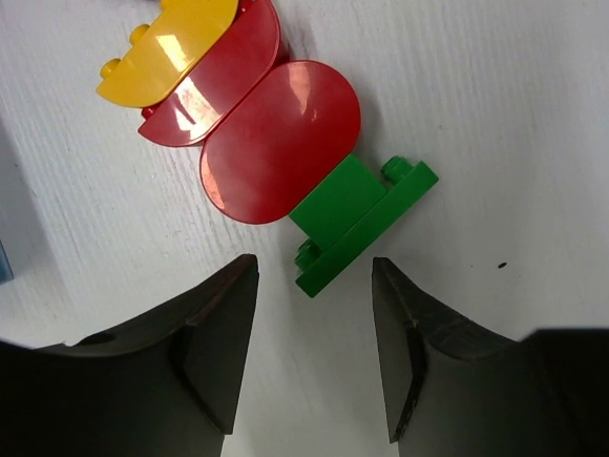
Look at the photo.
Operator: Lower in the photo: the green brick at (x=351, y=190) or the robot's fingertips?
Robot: the robot's fingertips
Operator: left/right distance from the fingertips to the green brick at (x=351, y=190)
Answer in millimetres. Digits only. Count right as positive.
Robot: +13
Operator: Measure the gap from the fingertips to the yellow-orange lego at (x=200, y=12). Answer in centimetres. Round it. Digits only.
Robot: 9
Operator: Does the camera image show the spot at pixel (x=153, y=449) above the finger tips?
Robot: no
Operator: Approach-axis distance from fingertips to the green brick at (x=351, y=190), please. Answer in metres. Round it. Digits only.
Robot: 0.02
